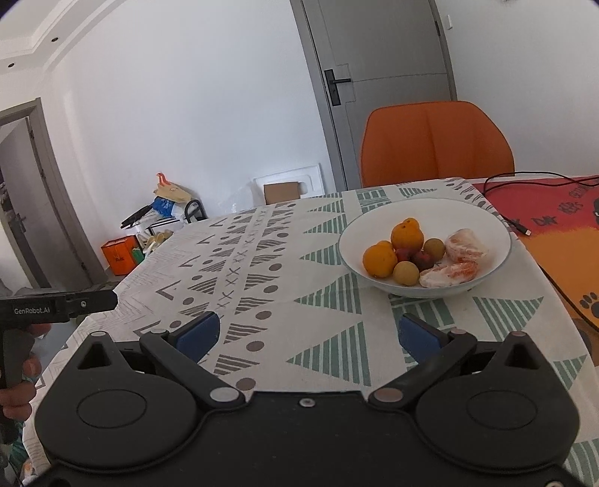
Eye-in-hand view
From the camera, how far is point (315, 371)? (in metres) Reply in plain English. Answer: Close to 0.22 m.
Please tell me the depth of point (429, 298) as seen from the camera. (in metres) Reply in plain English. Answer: It's about 0.26 m away.
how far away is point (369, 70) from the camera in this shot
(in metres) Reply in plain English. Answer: About 1.39 m from the camera.
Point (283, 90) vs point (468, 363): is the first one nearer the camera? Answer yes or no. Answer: No
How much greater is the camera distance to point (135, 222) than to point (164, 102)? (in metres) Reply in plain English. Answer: Approximately 0.26 m.
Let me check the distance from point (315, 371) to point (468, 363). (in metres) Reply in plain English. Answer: Roughly 0.17 m.
